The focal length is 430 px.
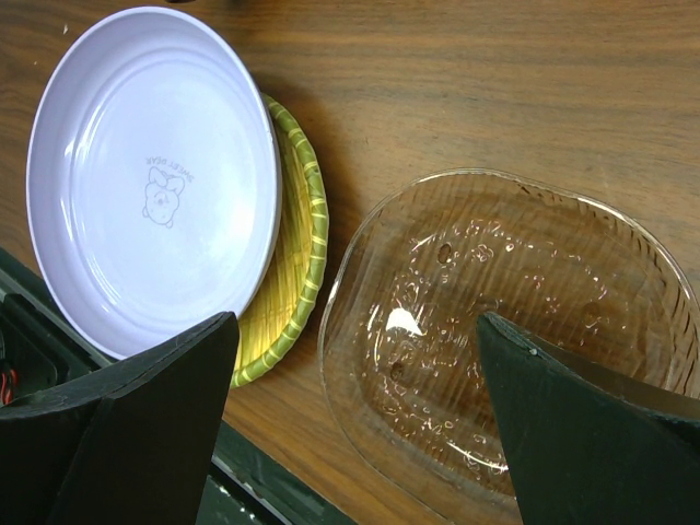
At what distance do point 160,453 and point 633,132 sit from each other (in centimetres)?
19.1

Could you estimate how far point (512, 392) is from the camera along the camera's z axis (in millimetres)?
114

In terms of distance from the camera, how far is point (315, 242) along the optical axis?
0.676 ft

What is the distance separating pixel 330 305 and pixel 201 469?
11.1cm

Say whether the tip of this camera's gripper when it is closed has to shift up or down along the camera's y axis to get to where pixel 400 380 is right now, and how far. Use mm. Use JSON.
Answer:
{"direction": "down", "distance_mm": 36}

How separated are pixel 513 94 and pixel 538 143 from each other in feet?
0.083

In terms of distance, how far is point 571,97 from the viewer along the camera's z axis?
17.6 centimetres

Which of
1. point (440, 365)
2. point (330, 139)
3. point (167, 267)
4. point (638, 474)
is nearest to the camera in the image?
point (638, 474)

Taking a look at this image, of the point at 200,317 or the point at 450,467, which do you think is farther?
the point at 200,317

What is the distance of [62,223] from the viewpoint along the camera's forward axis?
0.283 meters

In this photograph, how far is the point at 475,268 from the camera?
194mm

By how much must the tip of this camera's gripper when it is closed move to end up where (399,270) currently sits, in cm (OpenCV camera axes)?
(2.1, -1.7, 6.1)

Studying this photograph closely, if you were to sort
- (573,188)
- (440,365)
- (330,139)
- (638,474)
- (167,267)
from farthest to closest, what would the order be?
(167,267), (330,139), (440,365), (573,188), (638,474)

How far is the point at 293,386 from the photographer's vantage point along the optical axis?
0.244 metres

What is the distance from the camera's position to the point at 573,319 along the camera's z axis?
0.173 meters

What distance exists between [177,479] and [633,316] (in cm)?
16.4

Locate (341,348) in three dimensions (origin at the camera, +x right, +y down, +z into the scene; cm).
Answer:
(-0.9, 4.0, 22.0)

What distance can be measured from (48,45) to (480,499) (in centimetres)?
49.6

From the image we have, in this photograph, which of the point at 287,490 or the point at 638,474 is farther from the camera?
the point at 287,490

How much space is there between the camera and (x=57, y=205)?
282 millimetres

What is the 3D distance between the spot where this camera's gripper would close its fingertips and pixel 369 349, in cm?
7.1

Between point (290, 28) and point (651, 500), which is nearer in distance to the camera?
point (651, 500)

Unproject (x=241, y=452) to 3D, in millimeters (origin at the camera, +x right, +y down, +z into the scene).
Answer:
(-78, 121, 283)

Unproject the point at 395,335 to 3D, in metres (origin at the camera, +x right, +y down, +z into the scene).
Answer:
(0.018, 0.032, 0.211)

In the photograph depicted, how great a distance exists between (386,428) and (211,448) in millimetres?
108

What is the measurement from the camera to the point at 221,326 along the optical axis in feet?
0.428

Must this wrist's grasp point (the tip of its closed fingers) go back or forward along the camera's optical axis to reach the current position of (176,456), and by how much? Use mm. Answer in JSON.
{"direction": "back", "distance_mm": 49}
